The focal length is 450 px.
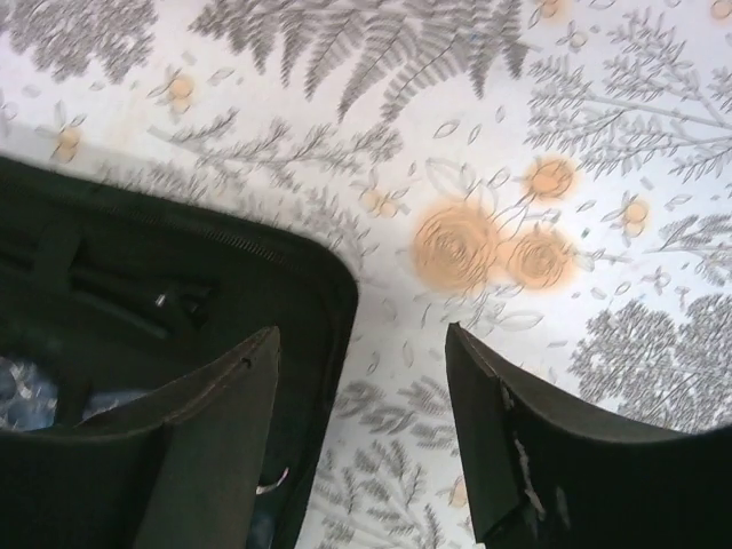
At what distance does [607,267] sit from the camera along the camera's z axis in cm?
21.9

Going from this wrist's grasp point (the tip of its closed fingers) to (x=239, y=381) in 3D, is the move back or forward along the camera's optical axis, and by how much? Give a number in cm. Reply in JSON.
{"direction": "back", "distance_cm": 4.8}

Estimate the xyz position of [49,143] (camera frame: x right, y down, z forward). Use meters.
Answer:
(-0.155, -0.067, 0.218)

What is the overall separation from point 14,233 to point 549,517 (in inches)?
9.01

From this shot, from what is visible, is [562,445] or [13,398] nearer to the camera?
[562,445]

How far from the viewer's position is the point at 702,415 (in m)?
0.23

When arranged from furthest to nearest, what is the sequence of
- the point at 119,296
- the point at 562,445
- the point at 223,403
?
the point at 119,296
the point at 223,403
the point at 562,445

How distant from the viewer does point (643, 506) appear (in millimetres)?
49

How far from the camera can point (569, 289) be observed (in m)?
0.22

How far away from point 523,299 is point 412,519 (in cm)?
13.1

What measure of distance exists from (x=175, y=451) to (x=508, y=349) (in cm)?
18.6

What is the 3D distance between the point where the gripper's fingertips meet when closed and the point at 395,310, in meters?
0.08

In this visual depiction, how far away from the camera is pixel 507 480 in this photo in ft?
0.28

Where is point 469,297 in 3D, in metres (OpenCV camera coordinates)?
(0.051, 0.009, 0.223)

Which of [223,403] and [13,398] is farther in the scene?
[13,398]

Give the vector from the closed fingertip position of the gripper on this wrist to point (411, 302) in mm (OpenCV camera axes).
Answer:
(24, -8, 74)

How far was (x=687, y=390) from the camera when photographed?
226 millimetres

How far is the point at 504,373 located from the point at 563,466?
0.04 metres

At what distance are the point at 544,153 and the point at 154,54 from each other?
0.19 metres

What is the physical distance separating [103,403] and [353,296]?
0.454 ft

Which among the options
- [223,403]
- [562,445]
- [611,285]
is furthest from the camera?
[611,285]

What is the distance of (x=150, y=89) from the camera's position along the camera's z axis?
21.4 centimetres

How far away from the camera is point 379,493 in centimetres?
23.7

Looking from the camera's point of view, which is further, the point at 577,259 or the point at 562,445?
the point at 577,259

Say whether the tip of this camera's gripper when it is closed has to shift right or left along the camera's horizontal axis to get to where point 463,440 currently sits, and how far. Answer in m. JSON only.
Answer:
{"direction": "right", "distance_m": 0.028}

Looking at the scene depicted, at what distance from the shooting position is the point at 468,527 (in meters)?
0.24

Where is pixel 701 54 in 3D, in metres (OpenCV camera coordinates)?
(0.155, -0.104, 0.206)
